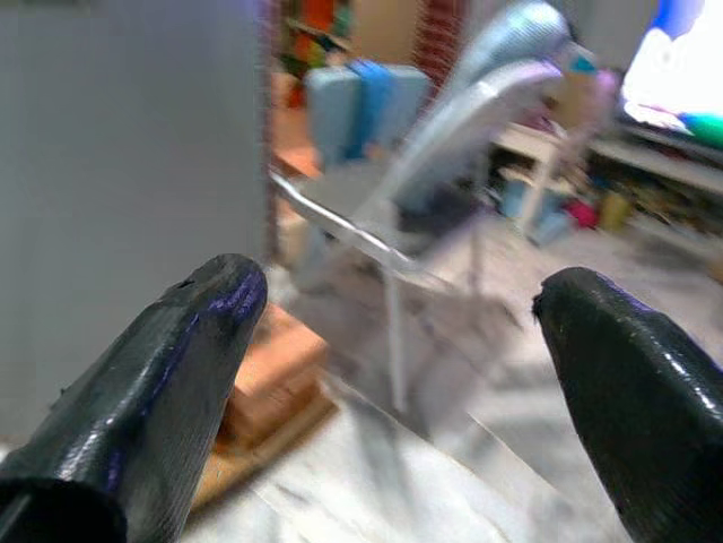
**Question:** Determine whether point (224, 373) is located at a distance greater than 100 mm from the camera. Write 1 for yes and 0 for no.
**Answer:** 0

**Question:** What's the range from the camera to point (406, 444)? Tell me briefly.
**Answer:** Roughly 1006 mm.

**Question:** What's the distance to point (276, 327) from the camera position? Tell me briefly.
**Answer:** Estimated at 977 mm.

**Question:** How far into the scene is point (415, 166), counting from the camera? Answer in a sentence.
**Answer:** I'd estimate 812 mm.

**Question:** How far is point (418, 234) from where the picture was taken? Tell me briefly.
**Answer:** Around 962 mm.

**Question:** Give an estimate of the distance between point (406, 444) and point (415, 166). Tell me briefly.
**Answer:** ~604 mm

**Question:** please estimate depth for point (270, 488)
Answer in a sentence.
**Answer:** Its depth is about 893 mm.

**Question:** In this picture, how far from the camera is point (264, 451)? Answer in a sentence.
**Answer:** The depth is 898 mm.

